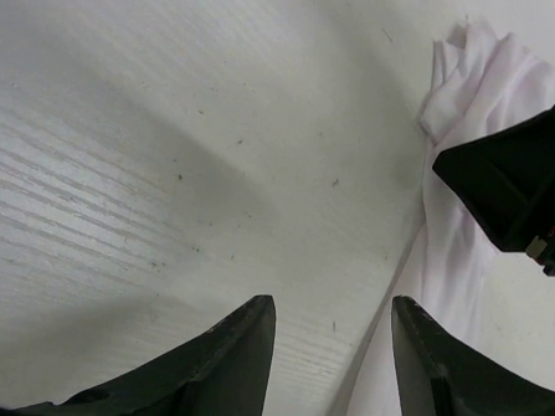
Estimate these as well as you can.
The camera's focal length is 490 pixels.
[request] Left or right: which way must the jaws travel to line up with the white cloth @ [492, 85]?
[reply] right
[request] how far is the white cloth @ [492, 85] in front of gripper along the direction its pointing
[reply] about 7.5 in
